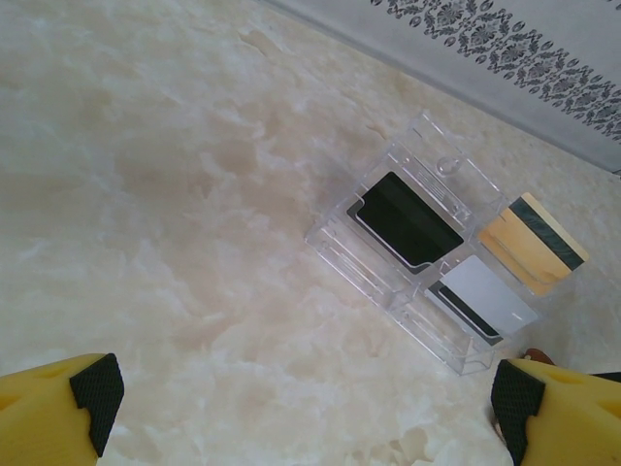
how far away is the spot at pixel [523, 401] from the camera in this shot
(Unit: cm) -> 8.1
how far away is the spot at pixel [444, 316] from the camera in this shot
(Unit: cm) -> 37.3
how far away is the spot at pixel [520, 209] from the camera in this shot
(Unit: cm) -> 31.6
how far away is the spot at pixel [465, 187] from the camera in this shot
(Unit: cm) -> 46.6
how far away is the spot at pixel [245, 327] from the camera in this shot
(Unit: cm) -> 27.6
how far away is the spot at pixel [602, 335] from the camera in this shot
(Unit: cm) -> 49.9
